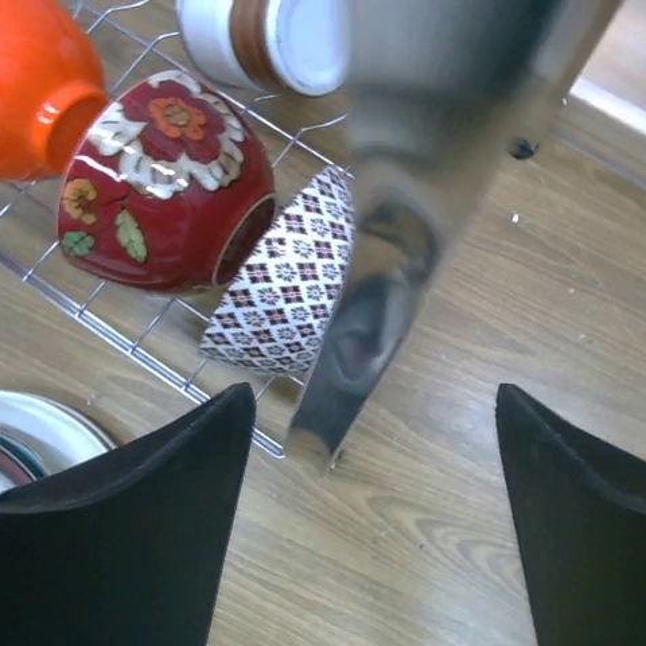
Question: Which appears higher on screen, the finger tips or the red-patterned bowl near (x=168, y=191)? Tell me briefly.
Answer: In the picture, the red-patterned bowl near (x=168, y=191) appears higher than the finger tips.

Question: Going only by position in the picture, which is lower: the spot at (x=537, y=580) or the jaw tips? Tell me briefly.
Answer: The spot at (x=537, y=580) is lower in the picture.

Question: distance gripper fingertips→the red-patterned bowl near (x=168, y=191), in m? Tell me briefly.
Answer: Distance from the fingertips to the red-patterned bowl near (x=168, y=191): 0.137m.

